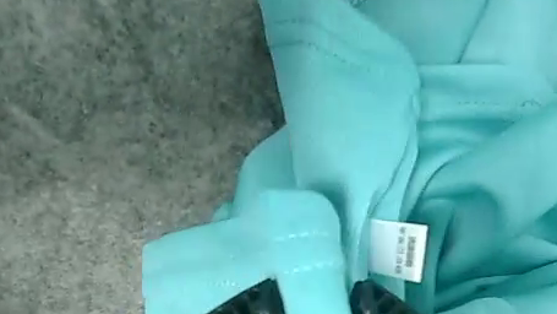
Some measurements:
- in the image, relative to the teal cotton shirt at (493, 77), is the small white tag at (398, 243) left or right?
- Left.
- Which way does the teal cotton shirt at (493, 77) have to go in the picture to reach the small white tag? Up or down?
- Down.
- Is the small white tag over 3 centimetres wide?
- No.
